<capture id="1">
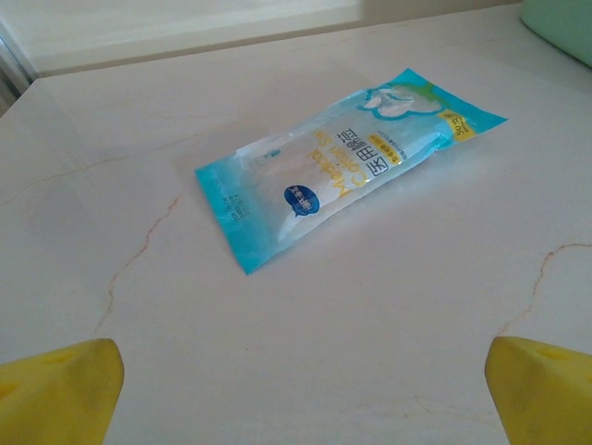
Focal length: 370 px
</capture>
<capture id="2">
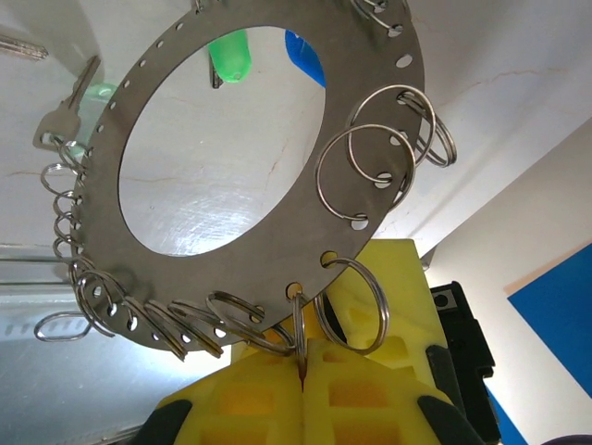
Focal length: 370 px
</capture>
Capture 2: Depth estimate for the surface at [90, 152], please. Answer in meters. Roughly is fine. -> 0.19 m
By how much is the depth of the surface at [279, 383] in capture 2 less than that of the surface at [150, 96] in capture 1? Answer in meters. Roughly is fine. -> 0.27 m
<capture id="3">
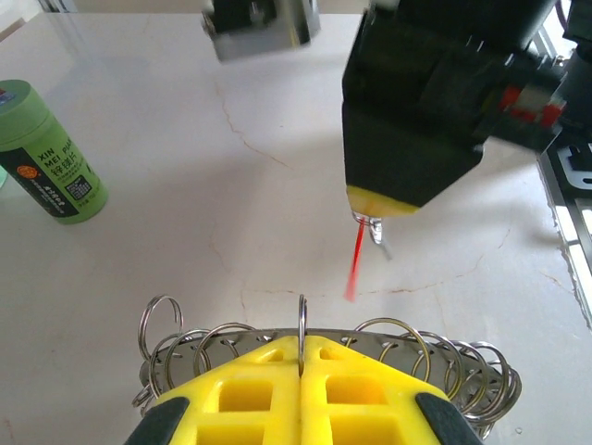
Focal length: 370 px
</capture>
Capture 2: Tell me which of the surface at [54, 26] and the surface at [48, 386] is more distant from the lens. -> The surface at [48, 386]
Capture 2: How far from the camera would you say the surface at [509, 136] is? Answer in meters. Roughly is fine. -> 0.44 m
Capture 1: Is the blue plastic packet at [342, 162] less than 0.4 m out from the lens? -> Yes
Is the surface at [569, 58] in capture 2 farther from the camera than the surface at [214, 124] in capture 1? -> Yes
